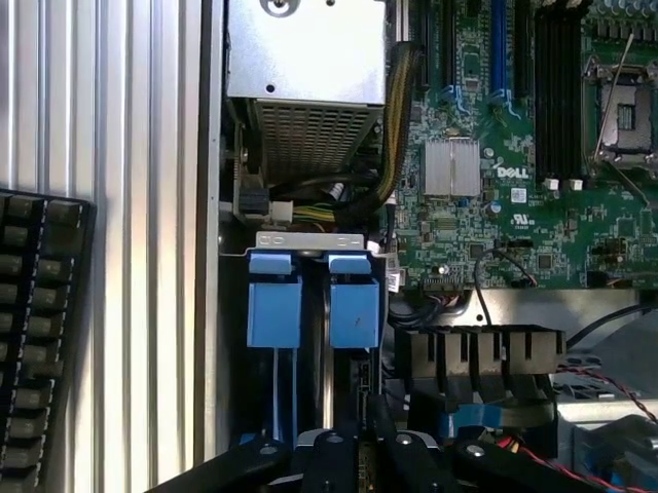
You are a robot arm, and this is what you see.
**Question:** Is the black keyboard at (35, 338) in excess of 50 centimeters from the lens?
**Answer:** no

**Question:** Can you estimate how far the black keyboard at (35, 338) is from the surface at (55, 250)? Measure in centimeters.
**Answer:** Taking depth into account, the surface at (55, 250) and the black keyboard at (35, 338) are 6.0 centimeters apart.

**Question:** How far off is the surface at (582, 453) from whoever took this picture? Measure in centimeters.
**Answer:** The surface at (582, 453) is at a depth of 22.6 centimeters.

